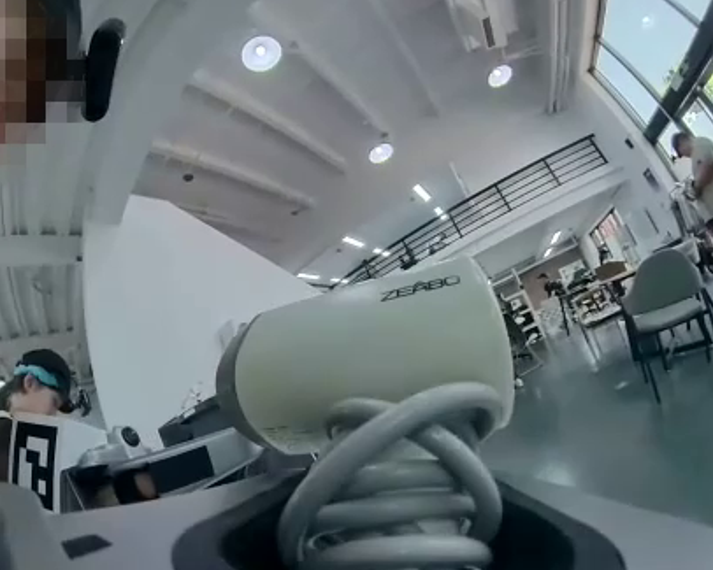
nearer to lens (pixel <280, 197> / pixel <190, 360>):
Pixel <190, 360>.
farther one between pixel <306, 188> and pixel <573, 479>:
Pixel <306, 188>.
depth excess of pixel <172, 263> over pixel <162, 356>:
1.9 ft.
